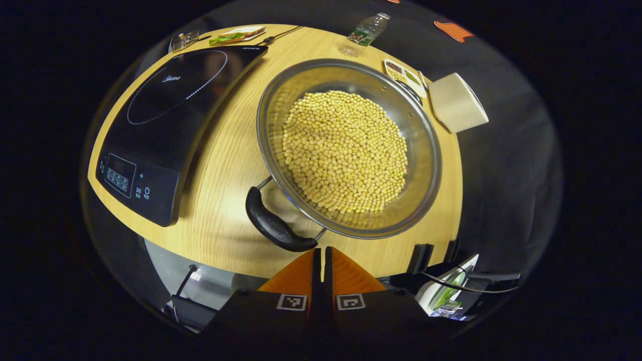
1. Which is nearer to the camera, would you say: the point at (342, 161) or the point at (198, 187)?
The point at (198, 187).
2. Measure the straight-line distance from the point at (337, 190) to the point at (234, 87). In mm, please.
About 238 mm.
3. Say which is nearer to the lens: the point at (234, 87) or the point at (203, 172).
The point at (203, 172).
